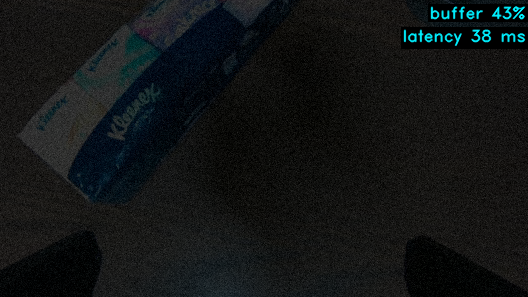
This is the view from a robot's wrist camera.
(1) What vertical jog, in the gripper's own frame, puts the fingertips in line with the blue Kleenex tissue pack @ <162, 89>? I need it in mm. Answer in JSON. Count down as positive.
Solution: {"down_mm": -7}
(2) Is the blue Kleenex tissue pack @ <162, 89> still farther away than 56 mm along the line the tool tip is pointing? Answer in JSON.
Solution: {"estimate": true}
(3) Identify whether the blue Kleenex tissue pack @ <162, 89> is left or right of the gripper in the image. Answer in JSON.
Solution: {"estimate": "left"}
